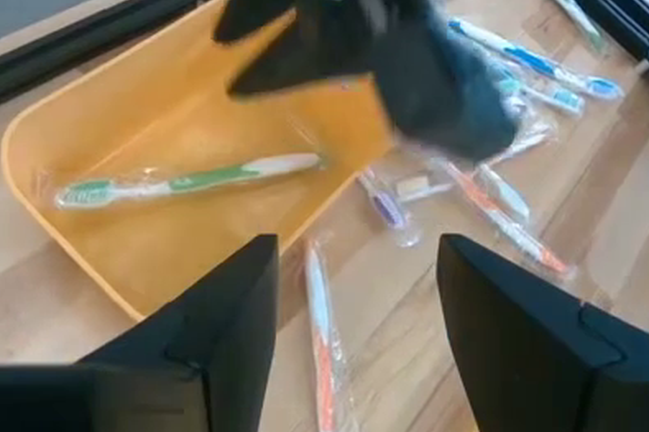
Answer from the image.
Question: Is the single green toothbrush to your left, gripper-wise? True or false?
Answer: True.

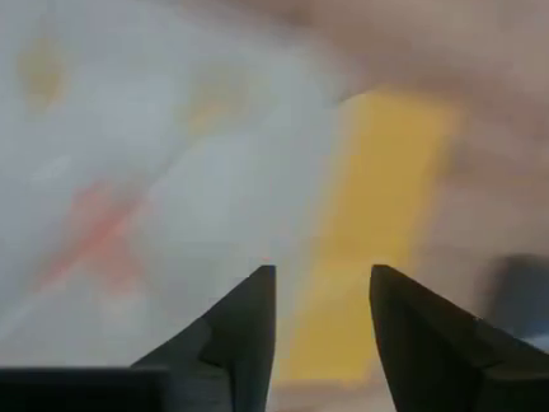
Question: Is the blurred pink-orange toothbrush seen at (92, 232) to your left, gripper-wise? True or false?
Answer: True.

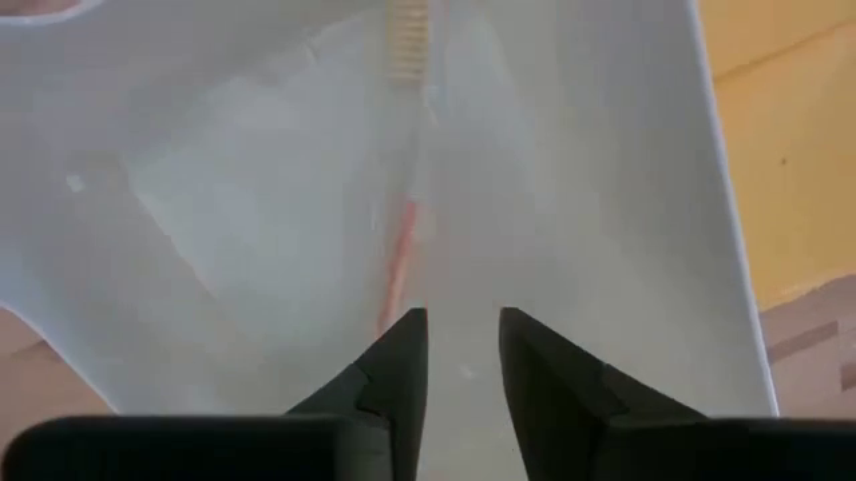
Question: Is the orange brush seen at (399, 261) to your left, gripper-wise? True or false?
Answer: True.

